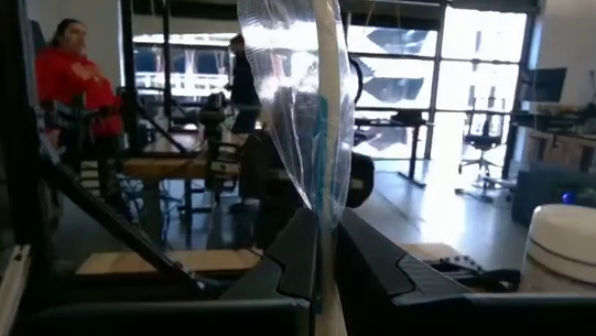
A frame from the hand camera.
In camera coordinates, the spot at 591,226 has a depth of 0.4 m.
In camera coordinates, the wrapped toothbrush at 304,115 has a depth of 0.1 m.
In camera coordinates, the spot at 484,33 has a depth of 4.5 m.
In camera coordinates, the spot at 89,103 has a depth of 1.7 m.
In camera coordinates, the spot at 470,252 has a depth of 2.6 m.
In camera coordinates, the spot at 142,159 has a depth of 1.5 m.
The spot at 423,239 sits 2.8 m from the camera.
